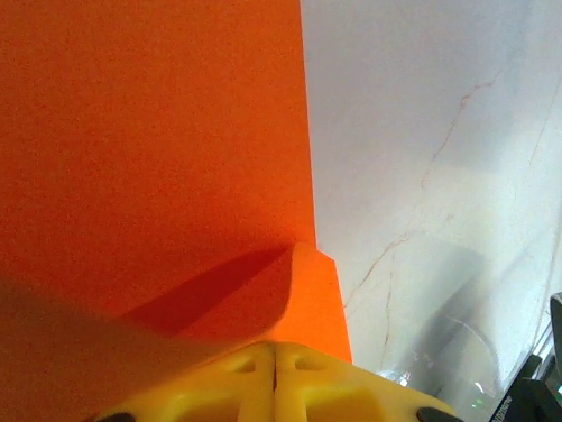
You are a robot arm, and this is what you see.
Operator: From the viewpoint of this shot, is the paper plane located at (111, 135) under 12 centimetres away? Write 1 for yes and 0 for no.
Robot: 1
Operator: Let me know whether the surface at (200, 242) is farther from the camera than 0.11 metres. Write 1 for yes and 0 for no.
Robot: 0
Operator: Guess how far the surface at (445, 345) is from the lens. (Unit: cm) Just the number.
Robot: 19.8
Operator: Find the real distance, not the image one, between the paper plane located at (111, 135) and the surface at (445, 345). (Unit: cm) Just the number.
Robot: 18.5
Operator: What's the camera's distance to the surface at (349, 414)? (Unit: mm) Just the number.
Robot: 73
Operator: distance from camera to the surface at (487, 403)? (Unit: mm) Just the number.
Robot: 329
